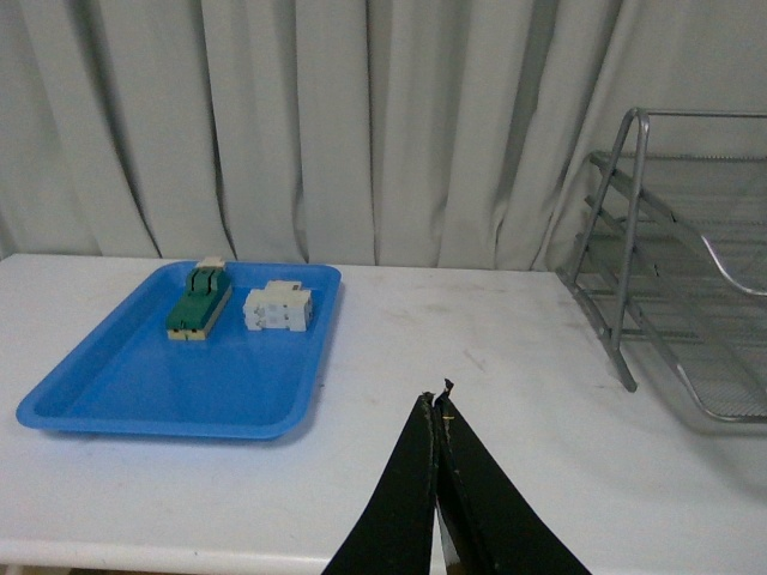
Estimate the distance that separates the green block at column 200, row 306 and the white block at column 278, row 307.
3.9 in

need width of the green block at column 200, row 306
2.1 in

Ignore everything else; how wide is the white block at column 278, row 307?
3.2 in

